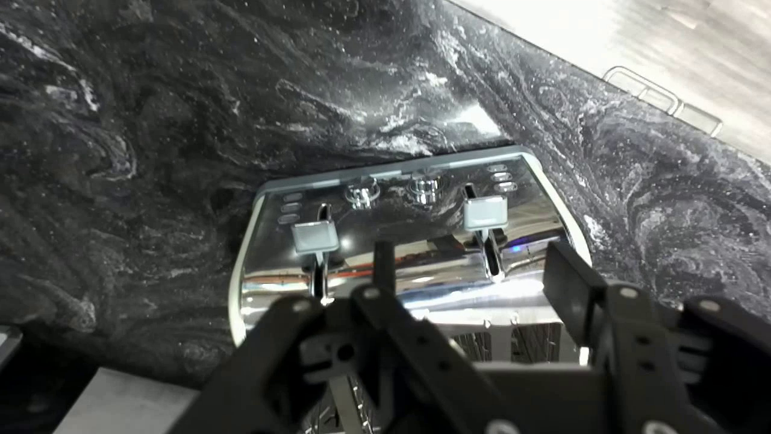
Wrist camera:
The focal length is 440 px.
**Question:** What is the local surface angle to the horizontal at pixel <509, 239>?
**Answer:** 73 deg

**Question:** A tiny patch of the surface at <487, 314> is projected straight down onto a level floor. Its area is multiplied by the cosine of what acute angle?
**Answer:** 33 deg

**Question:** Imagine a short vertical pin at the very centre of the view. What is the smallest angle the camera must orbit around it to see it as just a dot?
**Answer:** 32 deg

